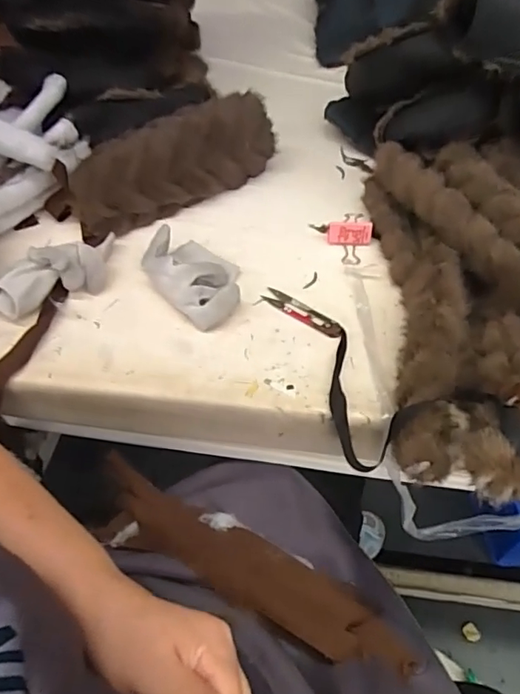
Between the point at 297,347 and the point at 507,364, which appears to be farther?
the point at 297,347

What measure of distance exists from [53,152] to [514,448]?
593mm

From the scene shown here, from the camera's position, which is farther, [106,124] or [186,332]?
[106,124]

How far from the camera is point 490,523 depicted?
527mm

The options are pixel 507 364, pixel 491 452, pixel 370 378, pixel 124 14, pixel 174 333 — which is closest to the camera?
pixel 491 452

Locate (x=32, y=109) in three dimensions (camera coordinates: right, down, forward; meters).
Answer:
(-0.322, -0.336, 0.735)

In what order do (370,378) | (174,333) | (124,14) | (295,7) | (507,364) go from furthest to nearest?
(295,7) → (124,14) → (174,333) → (370,378) → (507,364)

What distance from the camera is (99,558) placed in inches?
12.86

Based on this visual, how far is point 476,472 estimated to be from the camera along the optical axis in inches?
14.78

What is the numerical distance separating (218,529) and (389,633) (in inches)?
8.95

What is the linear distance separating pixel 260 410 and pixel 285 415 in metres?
0.024

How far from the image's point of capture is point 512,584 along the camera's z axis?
983 mm

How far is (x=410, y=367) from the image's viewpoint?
1.488 feet

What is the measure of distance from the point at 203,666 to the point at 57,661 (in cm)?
7.8

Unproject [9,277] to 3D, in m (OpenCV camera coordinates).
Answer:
(-0.275, -0.076, 0.565)

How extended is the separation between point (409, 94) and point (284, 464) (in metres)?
0.495

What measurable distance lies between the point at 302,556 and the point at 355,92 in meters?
0.601

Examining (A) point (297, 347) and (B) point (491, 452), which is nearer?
(B) point (491, 452)

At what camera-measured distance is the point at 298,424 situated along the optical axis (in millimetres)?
493

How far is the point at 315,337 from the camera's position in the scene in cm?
54.3

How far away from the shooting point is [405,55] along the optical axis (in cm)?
63.2

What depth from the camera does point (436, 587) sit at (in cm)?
97.4

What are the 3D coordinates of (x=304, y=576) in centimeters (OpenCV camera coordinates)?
(4.5, 23.1, 51.6)
